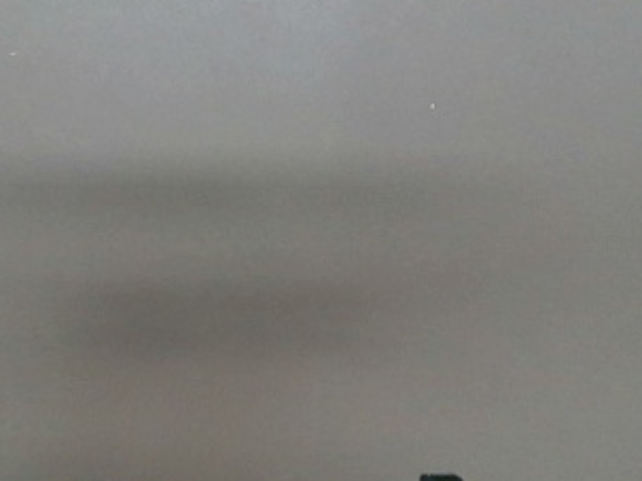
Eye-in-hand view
**Question:** Quick sanity check: the spot at pixel (113, 469) more than 50 inches out from the camera? Reply YES or NO.
**Answer:** NO

**Question:** What depth would a depth sensor at the camera report for the spot at pixel (575, 244), in inches? No need to be exact.
**Answer:** 23 inches

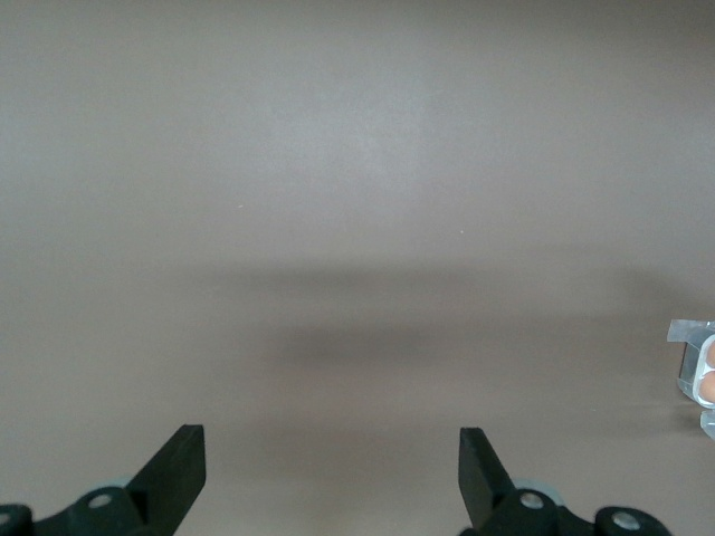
**Question:** Quick sanity check: the spot at pixel (475, 136) more than 9 inches out from the camera? Reply YES or NO.
**Answer:** YES

**Question:** What depth would a depth sensor at the camera report for the spot at pixel (225, 161), in inches? No need to be exact.
**Answer:** 20 inches

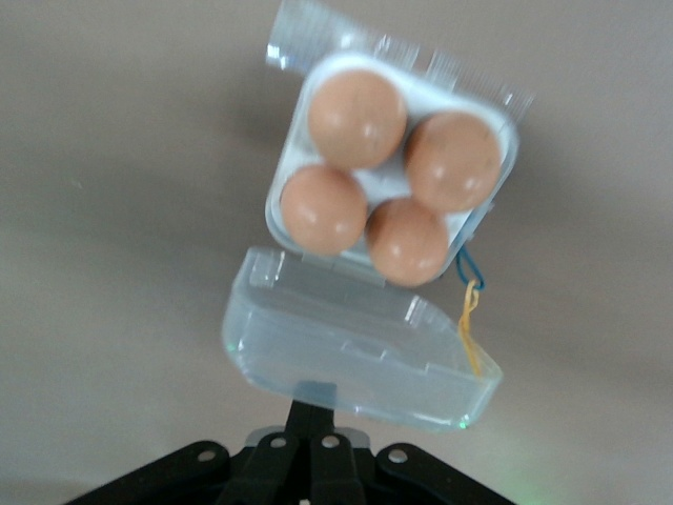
**Question:** Quick sanity check: the spot at pixel (519, 398) more than 6 inches out from the camera? Reply YES or NO.
**Answer:** YES

**Question:** What depth would a depth sensor at the camera report for the spot at pixel (311, 208), in inches? No need to be exact.
**Answer:** 8 inches

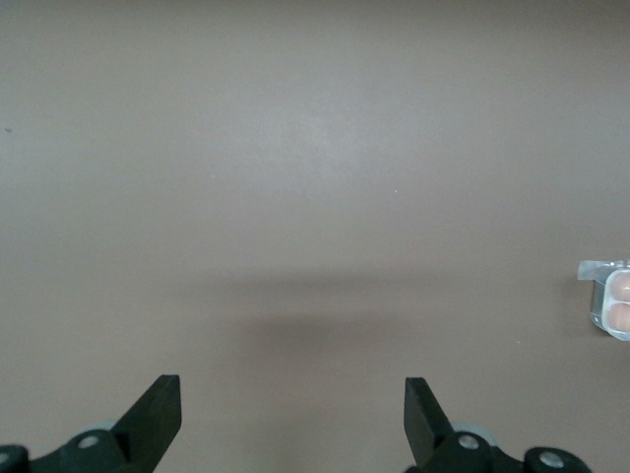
**Question:** Quick sanity check: the spot at pixel (476, 299) more than 50 inches out from the camera? Reply YES or NO.
**Answer:** NO

**Question:** What depth would a depth sensor at the camera report for the spot at pixel (389, 43), in inches? No need to be exact.
**Answer:** 21 inches

